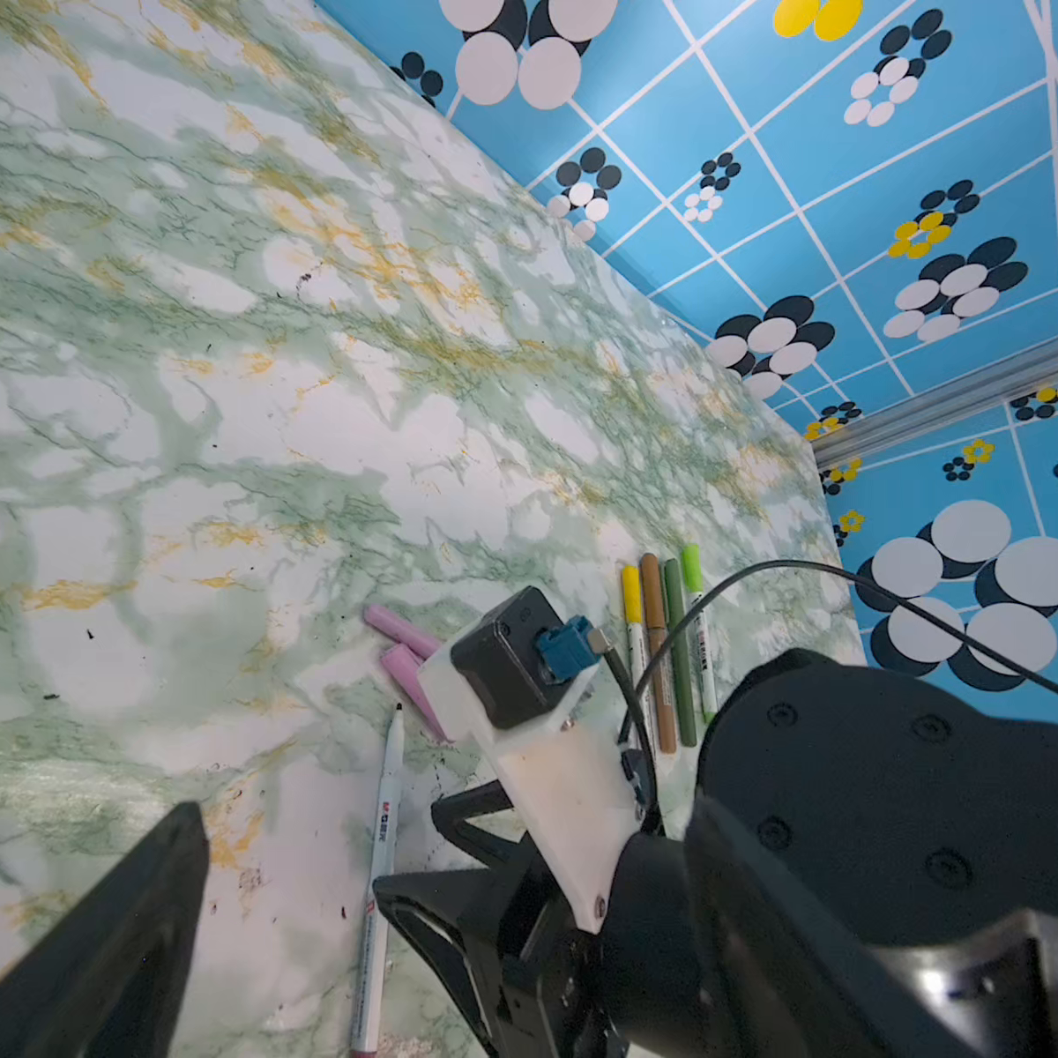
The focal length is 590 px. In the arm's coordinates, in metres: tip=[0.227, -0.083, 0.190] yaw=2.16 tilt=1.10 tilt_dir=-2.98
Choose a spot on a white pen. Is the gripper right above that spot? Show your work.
White pen: pixel (368, 1001)
Spot straight below the gripper: (130, 829)
Offset right in the picture ≈ 0.104 m
Offset up in the picture ≈ -0.060 m
Picture right, in the arm's axes = (cos(yaw), sin(yaw)) = (cos(2.16), sin(2.16)) = (-0.556, 0.831)
Picture up, in the arm's axes = (-sin(yaw), cos(yaw)) = (-0.831, -0.556)
Move = offset right × picture right + offset up × picture up = 0.104 × (-0.556, 0.831) + (-0.060) × (-0.831, -0.556) = (-0.008, 0.120) m
Target = tip + move = (0.227, -0.083) + (-0.008, 0.120) = (0.219, 0.037) m
Length of the move = √((-0.008)² + 0.120²) = 0.120 m
Lined up (within 0.02 m)? 0.120 ≥ 0.02, so no
